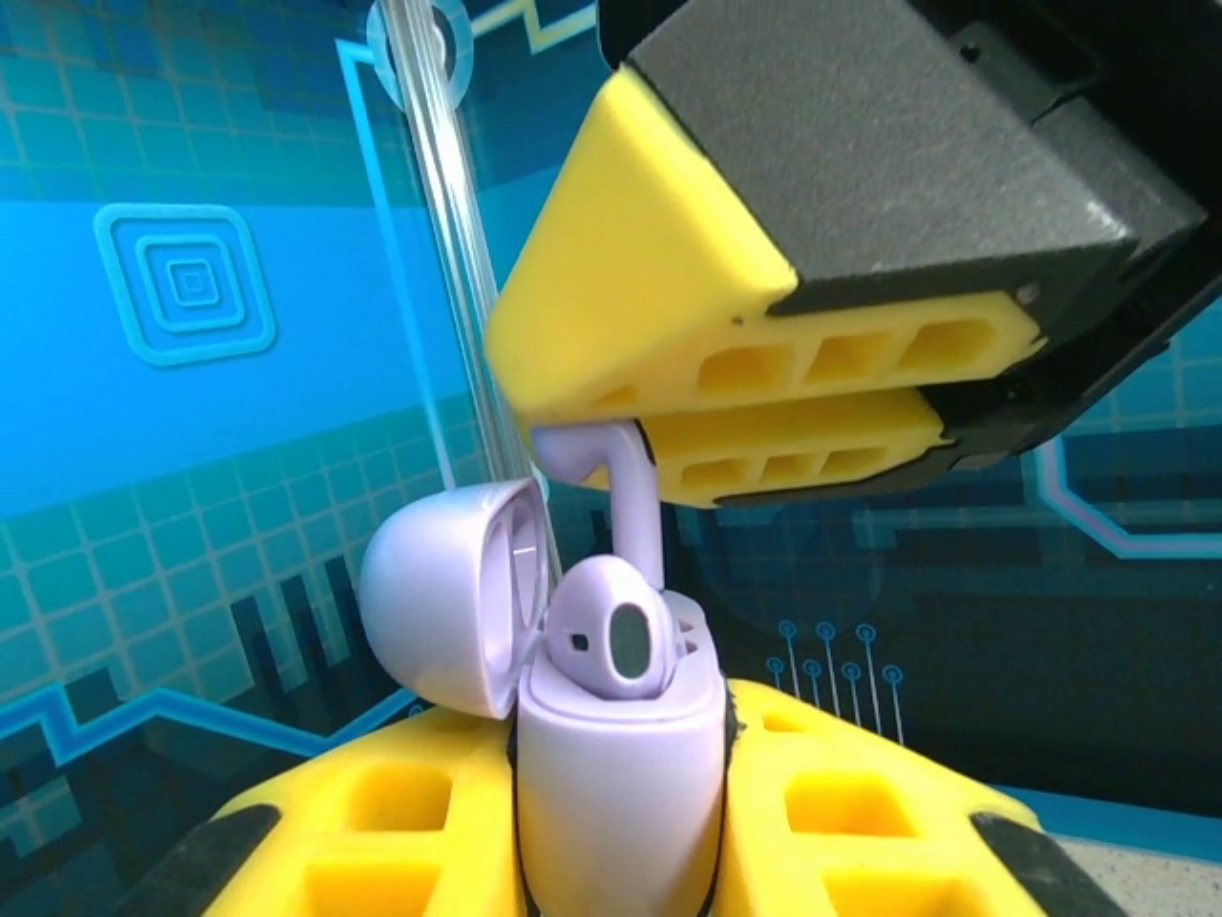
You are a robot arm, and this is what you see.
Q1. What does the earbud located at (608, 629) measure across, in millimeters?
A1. 13

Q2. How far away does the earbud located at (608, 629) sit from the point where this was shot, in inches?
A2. 2.7

